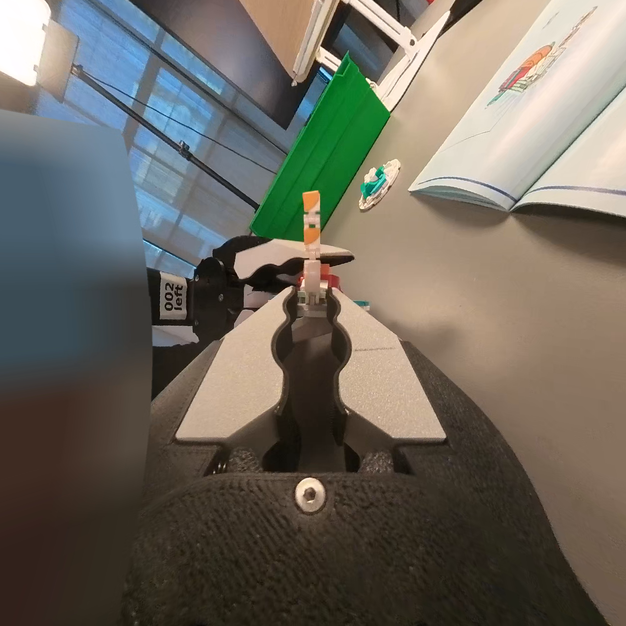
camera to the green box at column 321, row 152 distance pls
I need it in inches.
15.8 inches
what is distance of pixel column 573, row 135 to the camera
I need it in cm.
12.5 centimetres
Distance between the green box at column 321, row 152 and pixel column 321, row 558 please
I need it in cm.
45.7 centimetres
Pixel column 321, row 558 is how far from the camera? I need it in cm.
4.2 centimetres
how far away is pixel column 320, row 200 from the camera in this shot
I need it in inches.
16.8 inches
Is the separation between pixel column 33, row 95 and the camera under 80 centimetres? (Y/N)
N
